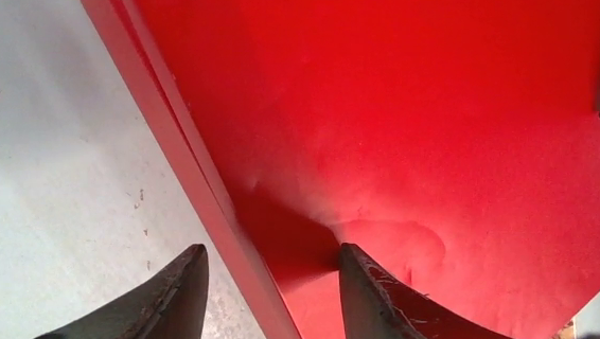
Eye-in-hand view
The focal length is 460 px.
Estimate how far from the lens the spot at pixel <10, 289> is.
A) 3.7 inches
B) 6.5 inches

B) 6.5 inches

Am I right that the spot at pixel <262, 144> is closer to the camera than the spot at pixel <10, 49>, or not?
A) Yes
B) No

A) Yes

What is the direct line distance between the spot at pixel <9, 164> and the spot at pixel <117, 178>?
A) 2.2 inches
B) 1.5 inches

B) 1.5 inches

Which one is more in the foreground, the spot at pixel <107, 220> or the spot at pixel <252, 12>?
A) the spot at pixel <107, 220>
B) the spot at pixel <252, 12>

B) the spot at pixel <252, 12>

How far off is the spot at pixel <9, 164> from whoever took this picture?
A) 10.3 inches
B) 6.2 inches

B) 6.2 inches

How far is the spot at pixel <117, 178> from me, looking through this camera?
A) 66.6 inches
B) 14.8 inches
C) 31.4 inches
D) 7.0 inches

D) 7.0 inches

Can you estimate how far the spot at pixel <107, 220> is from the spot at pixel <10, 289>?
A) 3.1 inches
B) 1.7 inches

B) 1.7 inches

